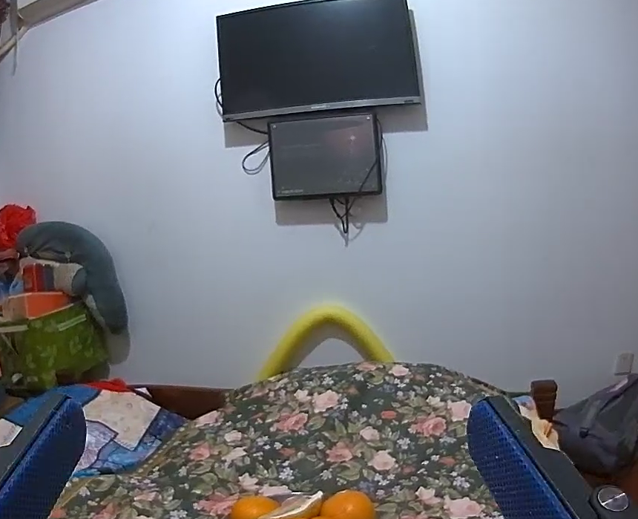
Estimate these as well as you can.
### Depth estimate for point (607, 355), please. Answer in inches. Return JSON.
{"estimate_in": 63.0}

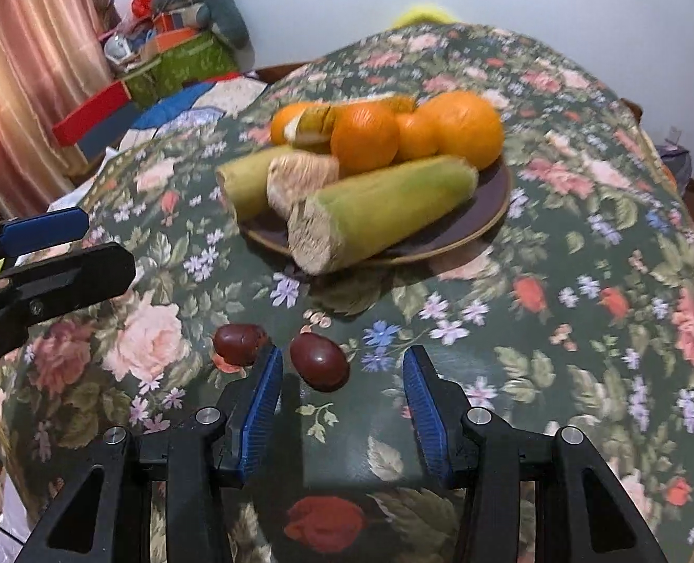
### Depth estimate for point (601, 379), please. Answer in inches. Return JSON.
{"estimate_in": 4.4}

